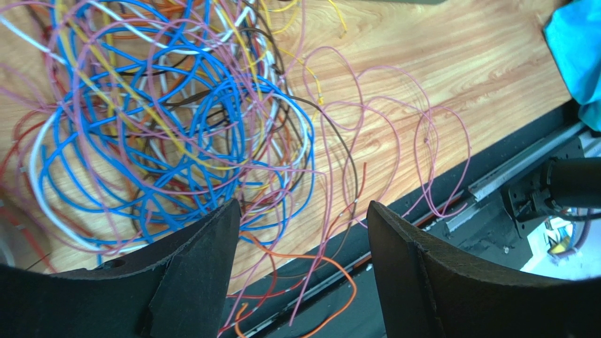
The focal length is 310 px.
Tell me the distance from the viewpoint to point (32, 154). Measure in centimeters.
Depth: 14.9 cm.
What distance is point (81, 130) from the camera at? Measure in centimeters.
Close to 14.9 cm.
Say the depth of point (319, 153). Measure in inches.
Estimated at 9.8 in.
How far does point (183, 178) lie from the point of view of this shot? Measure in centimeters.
18.9 cm, roughly.
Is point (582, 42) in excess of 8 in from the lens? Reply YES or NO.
YES.
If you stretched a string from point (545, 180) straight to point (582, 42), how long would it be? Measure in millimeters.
230 mm or so.
